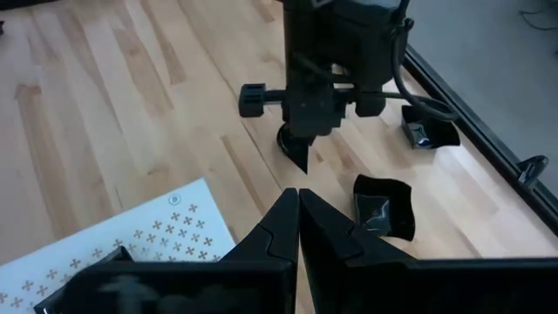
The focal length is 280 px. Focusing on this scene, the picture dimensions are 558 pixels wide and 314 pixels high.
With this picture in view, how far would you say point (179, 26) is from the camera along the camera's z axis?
55.5 cm

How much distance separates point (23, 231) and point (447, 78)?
84.98 inches

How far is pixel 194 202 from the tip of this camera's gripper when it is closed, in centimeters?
16.6

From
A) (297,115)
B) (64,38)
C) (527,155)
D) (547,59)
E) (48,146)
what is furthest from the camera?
(547,59)

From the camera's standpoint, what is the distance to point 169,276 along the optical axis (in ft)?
0.114

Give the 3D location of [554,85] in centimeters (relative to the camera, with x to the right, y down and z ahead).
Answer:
(190.4, -48.4, 192.6)

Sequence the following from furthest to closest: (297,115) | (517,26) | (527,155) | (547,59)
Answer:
(517,26)
(547,59)
(527,155)
(297,115)

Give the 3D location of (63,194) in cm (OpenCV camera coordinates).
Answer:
(-29.7, 5.3, 38.7)

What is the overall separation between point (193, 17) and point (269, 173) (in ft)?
1.211

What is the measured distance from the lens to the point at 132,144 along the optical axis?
43.3 cm

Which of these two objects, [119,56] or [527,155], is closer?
[119,56]

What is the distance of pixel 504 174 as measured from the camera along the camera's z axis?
48.4 cm

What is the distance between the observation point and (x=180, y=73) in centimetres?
50.4

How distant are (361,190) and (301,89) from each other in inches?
7.79

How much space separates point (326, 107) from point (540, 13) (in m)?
3.083

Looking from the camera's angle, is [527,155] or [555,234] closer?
[555,234]

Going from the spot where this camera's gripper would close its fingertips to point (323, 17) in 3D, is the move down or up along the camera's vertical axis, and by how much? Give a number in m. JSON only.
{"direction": "up", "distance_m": 0.144}

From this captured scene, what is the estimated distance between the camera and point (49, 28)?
514 mm

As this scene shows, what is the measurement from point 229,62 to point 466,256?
0.505 meters

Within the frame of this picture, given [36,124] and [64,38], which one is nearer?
[36,124]

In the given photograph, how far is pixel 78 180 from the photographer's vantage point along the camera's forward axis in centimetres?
39.8

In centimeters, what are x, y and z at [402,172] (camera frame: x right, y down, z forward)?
(20.7, 2.8, 46.9)

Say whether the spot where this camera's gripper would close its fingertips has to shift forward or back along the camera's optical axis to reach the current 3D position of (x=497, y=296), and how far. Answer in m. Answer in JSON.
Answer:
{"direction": "back", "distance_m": 0.072}

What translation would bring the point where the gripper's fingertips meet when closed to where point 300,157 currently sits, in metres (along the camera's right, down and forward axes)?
(0.024, -0.016, 0.331)

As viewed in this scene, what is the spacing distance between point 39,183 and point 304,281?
0.389 m

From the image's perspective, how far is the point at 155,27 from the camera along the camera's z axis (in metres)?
0.547

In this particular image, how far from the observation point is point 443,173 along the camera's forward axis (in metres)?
0.477
